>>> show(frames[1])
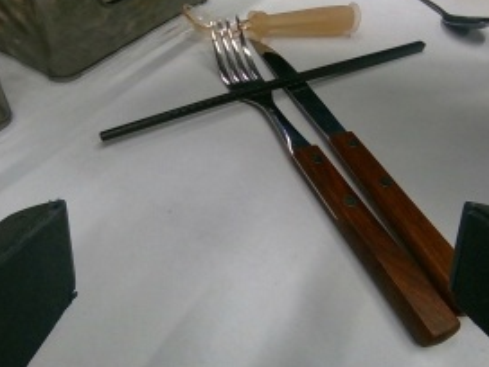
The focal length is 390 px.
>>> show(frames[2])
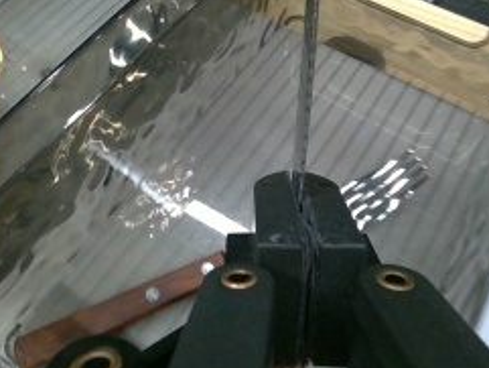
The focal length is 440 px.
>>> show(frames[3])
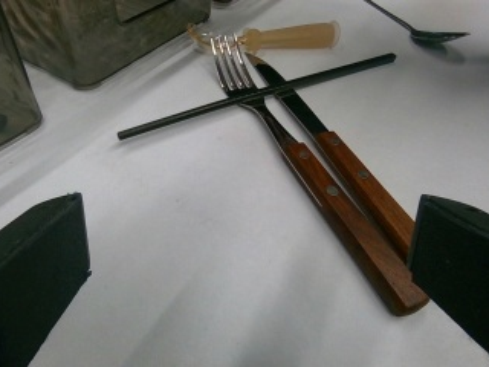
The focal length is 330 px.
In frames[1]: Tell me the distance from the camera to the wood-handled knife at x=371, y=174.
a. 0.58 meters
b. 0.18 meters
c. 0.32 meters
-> b.
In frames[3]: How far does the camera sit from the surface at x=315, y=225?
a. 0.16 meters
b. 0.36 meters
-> a.
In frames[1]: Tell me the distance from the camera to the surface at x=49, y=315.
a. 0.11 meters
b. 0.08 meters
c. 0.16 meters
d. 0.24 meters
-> b.
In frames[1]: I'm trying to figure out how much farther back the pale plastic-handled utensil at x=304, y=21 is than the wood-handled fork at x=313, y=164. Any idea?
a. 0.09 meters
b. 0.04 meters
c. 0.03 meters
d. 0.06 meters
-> a.
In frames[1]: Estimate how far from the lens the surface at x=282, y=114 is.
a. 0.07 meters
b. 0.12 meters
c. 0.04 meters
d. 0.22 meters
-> d.
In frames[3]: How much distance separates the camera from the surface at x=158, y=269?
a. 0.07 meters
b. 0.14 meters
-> b.
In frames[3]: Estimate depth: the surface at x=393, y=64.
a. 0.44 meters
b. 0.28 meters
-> b.
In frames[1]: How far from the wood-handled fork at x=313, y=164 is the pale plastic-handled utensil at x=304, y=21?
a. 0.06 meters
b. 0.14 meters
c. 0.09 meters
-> b.
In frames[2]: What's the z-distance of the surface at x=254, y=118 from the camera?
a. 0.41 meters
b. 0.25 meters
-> b.
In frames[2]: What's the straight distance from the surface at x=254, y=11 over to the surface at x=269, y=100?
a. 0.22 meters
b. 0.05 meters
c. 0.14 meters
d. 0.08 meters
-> b.
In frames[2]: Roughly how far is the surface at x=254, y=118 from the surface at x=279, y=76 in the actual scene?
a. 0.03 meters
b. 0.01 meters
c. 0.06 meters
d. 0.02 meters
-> a.
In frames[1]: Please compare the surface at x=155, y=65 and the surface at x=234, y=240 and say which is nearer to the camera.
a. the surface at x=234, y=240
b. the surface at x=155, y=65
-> a.
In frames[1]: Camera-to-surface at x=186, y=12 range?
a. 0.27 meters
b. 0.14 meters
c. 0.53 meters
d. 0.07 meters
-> a.
